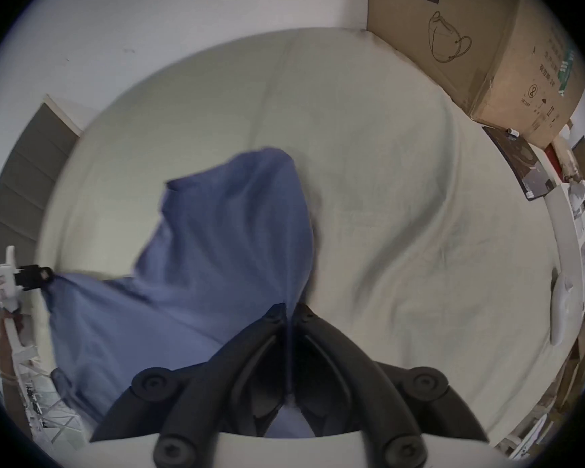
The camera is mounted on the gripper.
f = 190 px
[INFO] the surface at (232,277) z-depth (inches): 6.4
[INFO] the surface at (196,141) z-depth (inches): 9.1
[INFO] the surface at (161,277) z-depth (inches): 6.6
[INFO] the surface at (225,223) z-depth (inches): 7.0
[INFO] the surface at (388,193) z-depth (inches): 6.9
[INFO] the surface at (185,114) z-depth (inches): 10.4
